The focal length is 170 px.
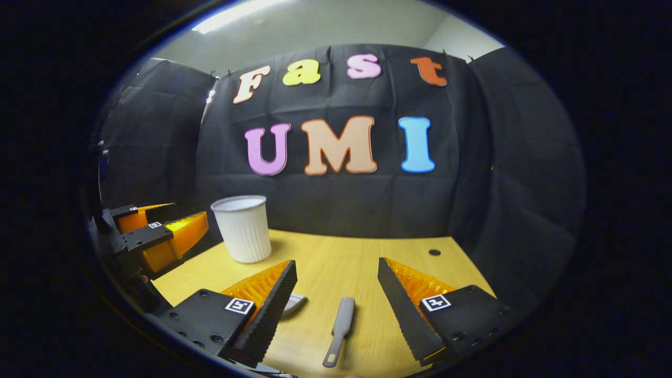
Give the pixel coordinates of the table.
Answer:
[362, 262]

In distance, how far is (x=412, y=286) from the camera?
0.288 feet

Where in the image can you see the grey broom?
(340, 328)

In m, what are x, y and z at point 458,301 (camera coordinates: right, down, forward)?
(0.065, 0.056, 0.057)

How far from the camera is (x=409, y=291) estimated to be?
8.4 cm

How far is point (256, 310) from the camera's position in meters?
0.069

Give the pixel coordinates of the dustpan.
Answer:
[294, 303]

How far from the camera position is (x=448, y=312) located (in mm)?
51

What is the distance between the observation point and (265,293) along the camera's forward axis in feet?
0.278

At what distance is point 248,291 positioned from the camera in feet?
0.275

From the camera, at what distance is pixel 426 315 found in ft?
0.185

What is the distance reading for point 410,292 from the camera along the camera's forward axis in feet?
0.272

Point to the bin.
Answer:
[243,227]
